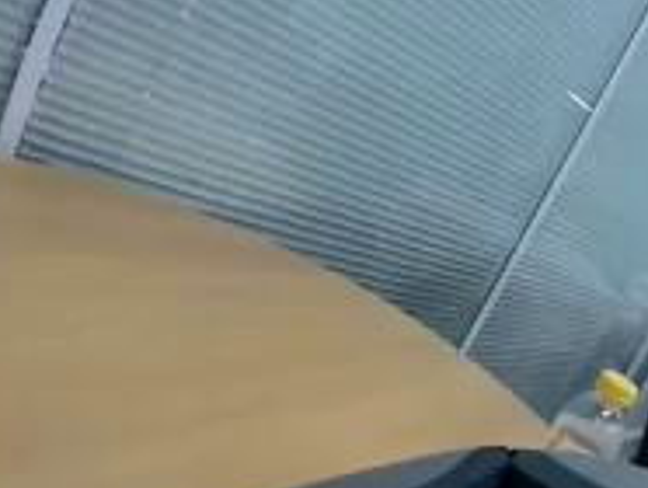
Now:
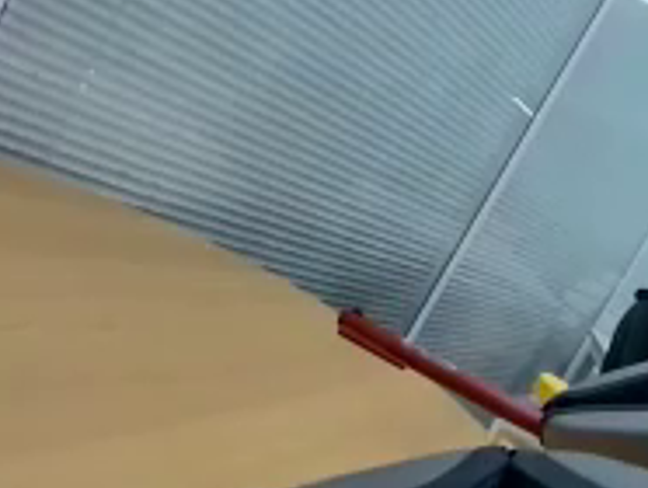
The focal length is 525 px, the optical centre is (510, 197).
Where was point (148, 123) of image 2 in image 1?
[210, 130]
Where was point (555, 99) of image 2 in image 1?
[612, 93]
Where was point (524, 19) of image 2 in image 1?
[578, 13]
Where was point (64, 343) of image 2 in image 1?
[132, 343]
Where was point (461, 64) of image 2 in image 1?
[517, 61]
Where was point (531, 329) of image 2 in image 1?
[593, 325]
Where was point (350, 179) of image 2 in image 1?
[409, 179]
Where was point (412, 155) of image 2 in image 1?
[471, 153]
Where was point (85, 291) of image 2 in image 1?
[152, 293]
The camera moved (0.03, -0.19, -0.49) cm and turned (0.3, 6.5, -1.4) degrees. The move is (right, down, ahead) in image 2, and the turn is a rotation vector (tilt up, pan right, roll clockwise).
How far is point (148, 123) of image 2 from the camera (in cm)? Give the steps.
Same point in image 1: (210, 130)
Lens distortion: too large to triangulate
Depth by eye ≈ 73.5 cm
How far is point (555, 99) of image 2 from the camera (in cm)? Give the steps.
Same point in image 1: (612, 93)
Lens distortion: small
Without the rotation = (612, 93) rotated by (-0.3, -6.5, 1.4) degrees = (554, 99)
Disparity in x = 554 - 555 = -1 px, too small to triangulate
Depth by eye ≈ 140.3 cm
